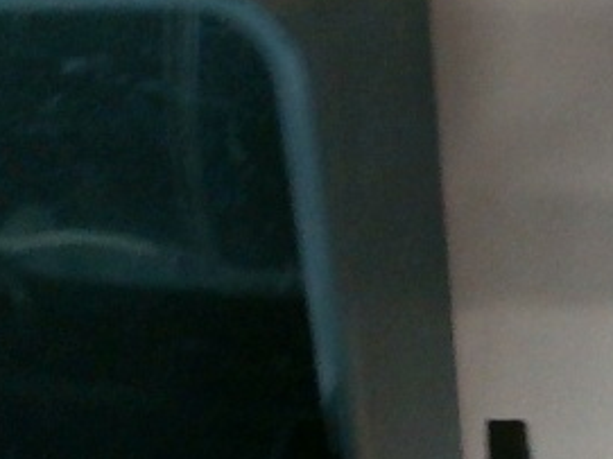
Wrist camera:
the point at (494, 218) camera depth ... 22.8 cm
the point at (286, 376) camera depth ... 26.7 cm
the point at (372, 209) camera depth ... 16.2 cm
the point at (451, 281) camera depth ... 24.1 cm
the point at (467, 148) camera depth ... 22.3 cm
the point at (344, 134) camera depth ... 14.6 cm
